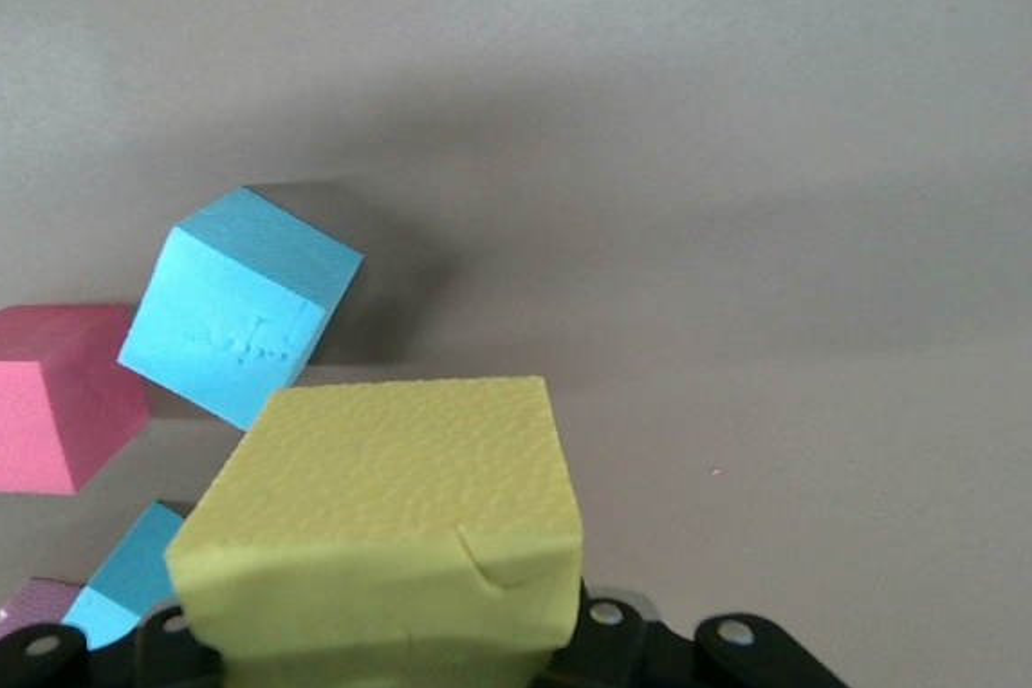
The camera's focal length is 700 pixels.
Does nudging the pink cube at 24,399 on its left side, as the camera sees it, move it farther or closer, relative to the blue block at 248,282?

Closer

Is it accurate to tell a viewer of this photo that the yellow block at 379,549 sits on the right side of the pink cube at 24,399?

Yes

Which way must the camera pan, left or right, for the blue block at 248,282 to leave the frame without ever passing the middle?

Right

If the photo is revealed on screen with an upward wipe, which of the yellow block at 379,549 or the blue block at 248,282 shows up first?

The yellow block

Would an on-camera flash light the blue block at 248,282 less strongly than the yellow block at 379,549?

Yes

